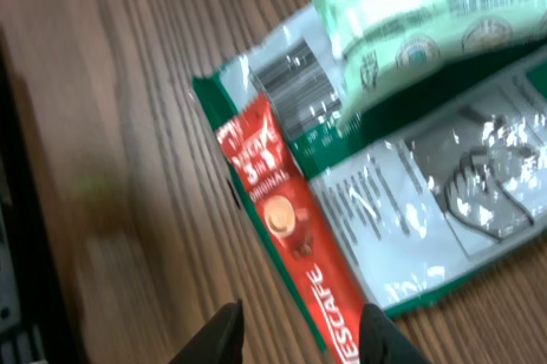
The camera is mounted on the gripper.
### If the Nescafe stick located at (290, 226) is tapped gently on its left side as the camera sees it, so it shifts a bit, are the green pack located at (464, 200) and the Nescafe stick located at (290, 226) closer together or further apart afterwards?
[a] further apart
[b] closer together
[b] closer together

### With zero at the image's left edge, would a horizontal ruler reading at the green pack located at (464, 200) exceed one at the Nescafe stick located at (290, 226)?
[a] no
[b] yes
[b] yes

